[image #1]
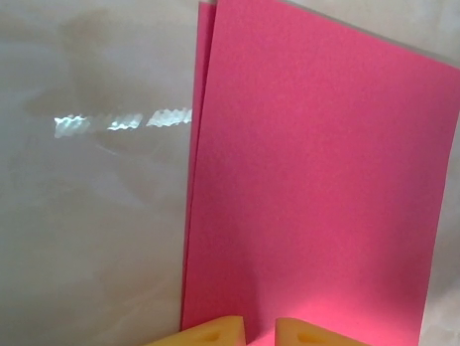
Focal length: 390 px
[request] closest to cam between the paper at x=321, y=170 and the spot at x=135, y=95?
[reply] the spot at x=135, y=95
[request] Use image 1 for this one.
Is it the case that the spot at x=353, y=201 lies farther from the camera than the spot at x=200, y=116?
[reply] yes
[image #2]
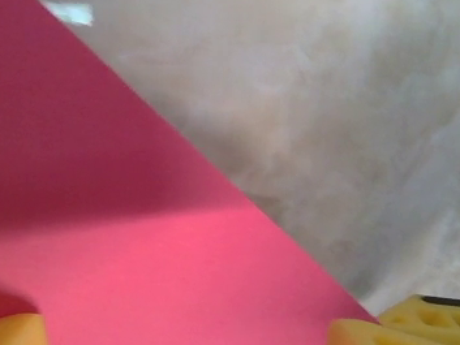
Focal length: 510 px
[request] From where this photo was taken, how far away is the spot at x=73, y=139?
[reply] around 7.6 cm
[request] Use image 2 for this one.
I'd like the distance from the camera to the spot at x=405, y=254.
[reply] around 27.5 cm
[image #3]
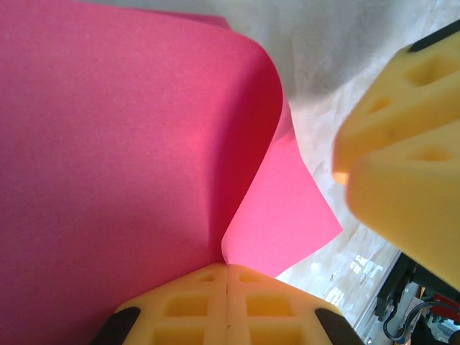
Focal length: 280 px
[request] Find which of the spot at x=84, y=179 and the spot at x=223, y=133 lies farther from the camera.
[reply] the spot at x=223, y=133
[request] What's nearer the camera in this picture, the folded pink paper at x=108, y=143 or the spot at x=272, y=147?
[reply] the folded pink paper at x=108, y=143
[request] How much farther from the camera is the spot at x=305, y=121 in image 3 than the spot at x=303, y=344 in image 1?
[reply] 3.2 cm
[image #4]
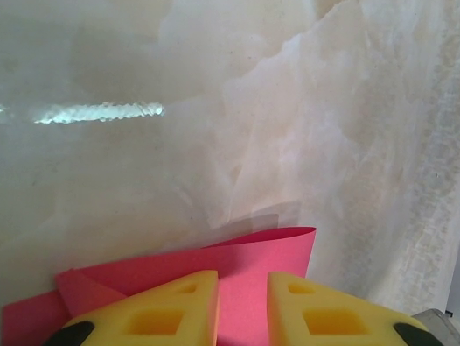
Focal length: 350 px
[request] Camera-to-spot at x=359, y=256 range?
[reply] around 19.1 cm
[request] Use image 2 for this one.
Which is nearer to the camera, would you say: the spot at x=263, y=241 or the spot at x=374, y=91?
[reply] the spot at x=263, y=241
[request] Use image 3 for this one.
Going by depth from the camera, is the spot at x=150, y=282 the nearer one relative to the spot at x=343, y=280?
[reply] yes
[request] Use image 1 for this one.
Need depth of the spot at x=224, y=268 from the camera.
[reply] around 8.7 cm
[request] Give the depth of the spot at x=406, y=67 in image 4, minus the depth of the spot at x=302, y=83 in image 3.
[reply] 9.0 cm
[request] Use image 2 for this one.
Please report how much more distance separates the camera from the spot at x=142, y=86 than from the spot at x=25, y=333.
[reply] around 3.2 cm
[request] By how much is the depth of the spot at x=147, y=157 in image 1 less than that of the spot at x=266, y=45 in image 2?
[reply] 6.4 cm
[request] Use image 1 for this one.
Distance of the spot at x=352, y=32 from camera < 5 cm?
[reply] no
